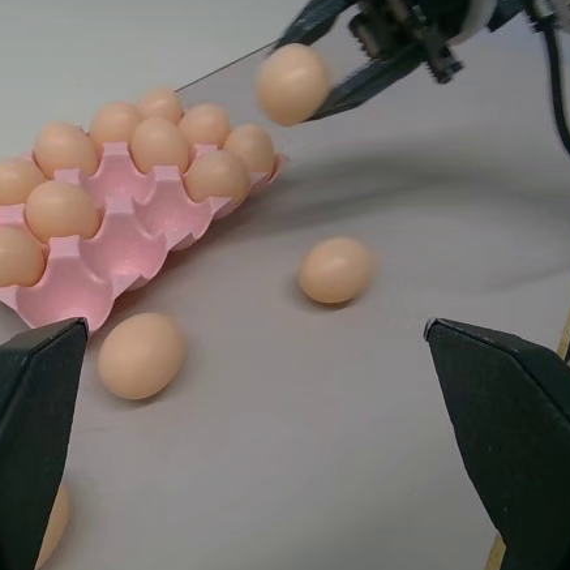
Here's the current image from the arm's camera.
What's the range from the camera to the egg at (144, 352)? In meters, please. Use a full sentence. From the viewpoint of this photo, the egg at (144, 352) is 0.236 meters away.
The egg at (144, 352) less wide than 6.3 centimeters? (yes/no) yes
